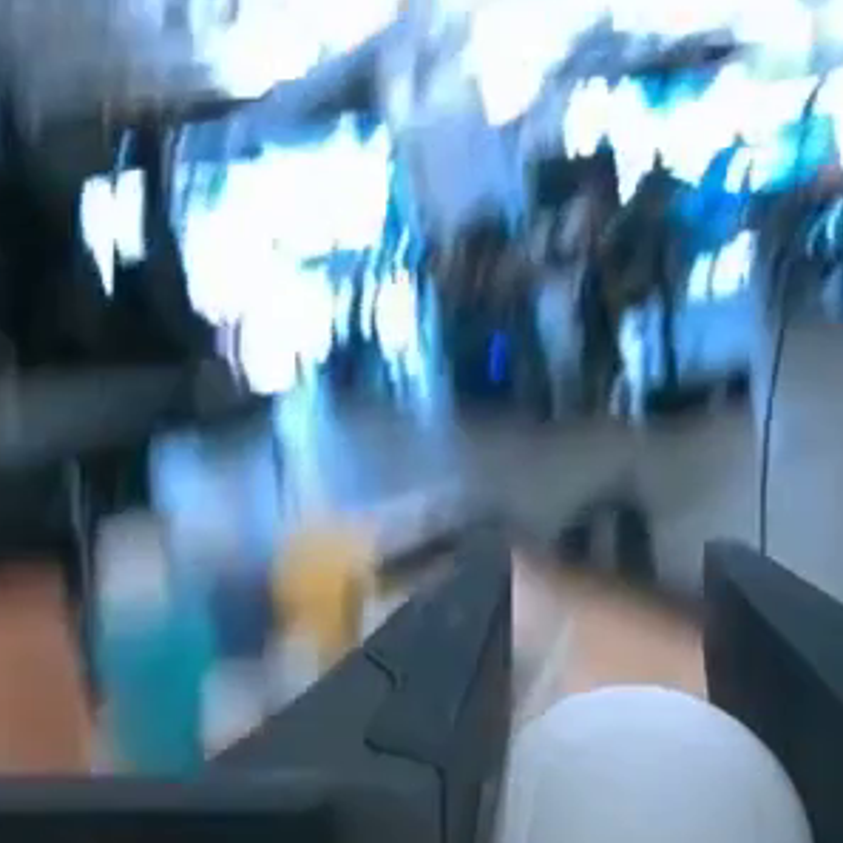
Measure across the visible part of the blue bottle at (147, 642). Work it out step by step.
Real size ≈ 4.8 cm
Endpoints: (95, 642), (214, 642)
Size in pixels = 214 − 95 = 119 px
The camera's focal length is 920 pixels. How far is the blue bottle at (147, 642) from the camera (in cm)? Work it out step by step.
Depth = focal length × real size / size in pixels = 920 × 4.8 / 119 = 37.1 cm
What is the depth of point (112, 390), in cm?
45.3
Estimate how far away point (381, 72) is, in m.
4.379
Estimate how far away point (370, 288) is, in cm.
460.7
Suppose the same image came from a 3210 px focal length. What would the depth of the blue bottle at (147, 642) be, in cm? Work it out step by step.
Depth = focal length × real size / size in pixels = 3210 × 4.8 / 119 = 129.5 cm
